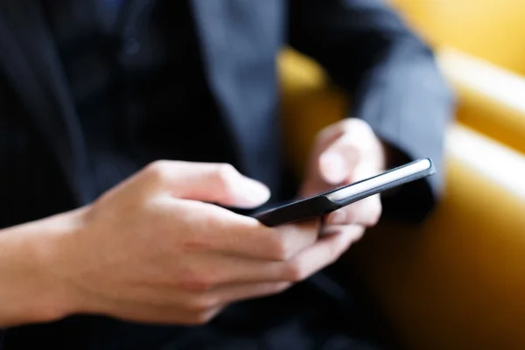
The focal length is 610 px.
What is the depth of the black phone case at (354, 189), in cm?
37.0
